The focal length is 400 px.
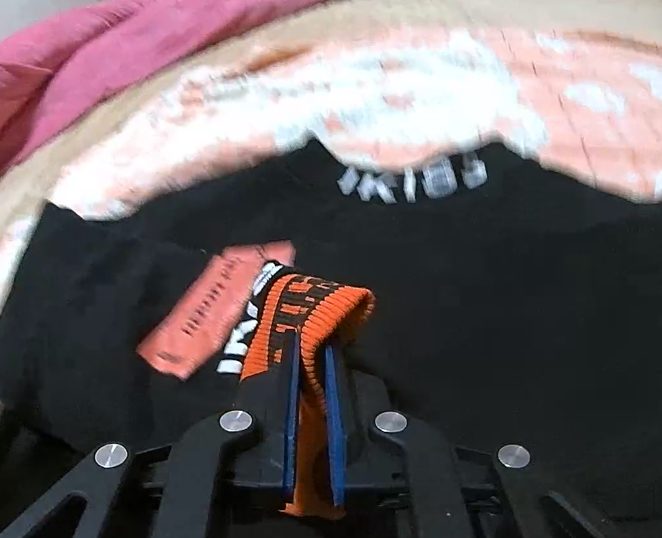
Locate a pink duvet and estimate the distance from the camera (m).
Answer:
(55, 77), 0.633 m

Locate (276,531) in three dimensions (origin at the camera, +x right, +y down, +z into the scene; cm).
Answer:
(-1.9, 10.0, 12.7)

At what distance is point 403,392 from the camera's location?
0.156 metres

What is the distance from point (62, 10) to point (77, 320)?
2.714m

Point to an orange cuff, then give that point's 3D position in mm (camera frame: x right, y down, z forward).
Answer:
[322, 305], at (-3, 11, 117)

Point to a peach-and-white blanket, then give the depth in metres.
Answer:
[608,103], 0.275 metres

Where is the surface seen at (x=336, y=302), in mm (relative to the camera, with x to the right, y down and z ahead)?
(2, 10, 118)

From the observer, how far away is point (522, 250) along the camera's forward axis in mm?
186

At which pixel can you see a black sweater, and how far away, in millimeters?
(511, 325), 163 millimeters

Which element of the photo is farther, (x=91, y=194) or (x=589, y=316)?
(x=91, y=194)

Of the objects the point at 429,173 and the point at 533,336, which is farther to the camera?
the point at 429,173

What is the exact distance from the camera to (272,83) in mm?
414

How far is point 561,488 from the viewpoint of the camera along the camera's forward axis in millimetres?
55

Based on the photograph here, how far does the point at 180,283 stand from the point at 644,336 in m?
0.240

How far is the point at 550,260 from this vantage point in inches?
6.97

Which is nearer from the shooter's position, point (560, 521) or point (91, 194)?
point (560, 521)

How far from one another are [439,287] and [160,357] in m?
0.140

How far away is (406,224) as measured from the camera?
21.7 centimetres

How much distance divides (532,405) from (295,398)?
105mm

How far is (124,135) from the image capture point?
45.5cm

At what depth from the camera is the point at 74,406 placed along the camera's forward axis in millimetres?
166
